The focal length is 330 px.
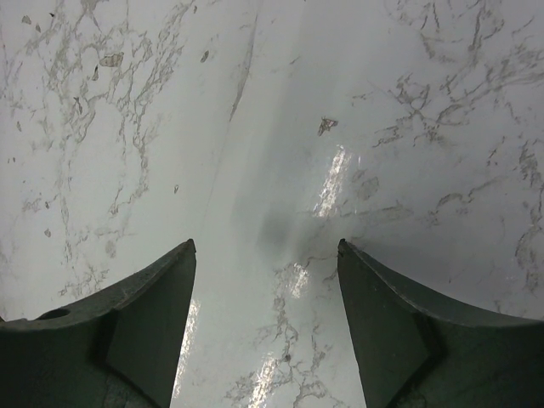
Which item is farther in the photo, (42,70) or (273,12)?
(42,70)

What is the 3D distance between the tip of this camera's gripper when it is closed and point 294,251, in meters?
0.022

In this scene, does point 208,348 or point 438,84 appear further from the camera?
point 208,348

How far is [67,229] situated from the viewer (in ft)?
0.908

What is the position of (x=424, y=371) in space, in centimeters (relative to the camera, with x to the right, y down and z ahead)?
(3.2, 3.4, 6.8)

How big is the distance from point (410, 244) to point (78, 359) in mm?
122

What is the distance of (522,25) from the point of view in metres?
0.113

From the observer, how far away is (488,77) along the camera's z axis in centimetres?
11.9

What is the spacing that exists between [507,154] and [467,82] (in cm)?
3.0

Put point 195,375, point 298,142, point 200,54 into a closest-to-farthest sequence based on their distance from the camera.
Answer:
point 298,142
point 200,54
point 195,375

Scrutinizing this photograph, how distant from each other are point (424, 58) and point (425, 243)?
0.073 metres

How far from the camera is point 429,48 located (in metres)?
0.128

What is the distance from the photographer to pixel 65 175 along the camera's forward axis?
271 mm

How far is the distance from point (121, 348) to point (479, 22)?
15.4 cm

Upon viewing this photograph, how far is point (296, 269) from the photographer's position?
0.547ft

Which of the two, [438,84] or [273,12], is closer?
[438,84]

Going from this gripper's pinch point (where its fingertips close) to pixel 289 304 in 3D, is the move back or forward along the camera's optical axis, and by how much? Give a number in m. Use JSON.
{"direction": "forward", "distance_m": 0.022}

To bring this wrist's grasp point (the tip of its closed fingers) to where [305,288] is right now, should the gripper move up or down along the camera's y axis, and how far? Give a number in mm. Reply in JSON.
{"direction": "down", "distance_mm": 21}

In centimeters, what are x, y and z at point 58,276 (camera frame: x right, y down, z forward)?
(-18.8, 6.4, 29.2)

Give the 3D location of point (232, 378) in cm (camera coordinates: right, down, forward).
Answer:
(-2.2, 10.3, 19.5)

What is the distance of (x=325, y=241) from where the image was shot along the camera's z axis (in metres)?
0.157

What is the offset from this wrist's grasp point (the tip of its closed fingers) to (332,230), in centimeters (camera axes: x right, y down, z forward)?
(3.1, -0.9, 0.6)

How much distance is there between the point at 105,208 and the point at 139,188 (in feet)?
0.141

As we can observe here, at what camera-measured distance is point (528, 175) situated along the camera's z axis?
0.379ft

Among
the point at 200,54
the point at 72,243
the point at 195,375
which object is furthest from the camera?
the point at 72,243

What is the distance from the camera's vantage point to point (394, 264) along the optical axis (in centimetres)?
14.2

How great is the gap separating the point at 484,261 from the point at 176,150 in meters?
0.168
